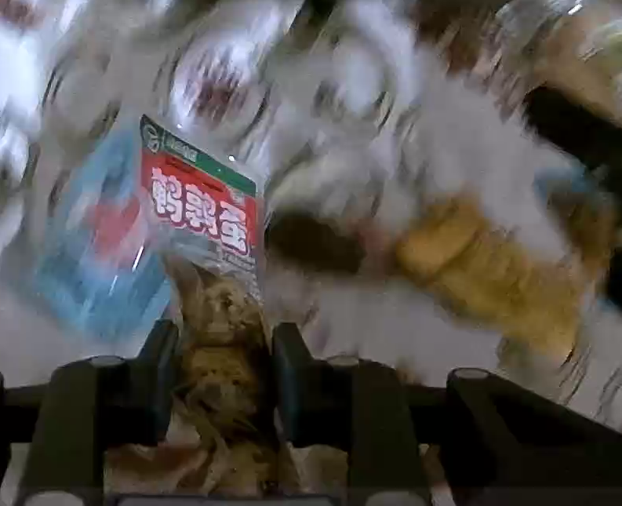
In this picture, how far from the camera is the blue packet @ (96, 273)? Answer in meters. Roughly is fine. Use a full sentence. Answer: Measured from the camera, the blue packet @ (96, 273) is 0.22 meters away.
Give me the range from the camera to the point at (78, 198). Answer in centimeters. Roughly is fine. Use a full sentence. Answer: Looking through the camera, the point at (78, 198) is about 23 centimeters away.
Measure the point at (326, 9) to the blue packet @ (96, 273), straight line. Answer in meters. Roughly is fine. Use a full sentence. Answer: The estimated distance from the blue packet @ (96, 273) to the point at (326, 9) is 0.19 meters.
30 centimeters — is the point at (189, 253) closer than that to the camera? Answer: Yes
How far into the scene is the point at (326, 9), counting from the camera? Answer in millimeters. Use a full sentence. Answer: Along the camera's viewing axis, the point at (326, 9) is 305 millimeters out.
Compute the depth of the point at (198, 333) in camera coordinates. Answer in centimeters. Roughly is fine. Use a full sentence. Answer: From the lens, the point at (198, 333) is about 14 centimeters away.
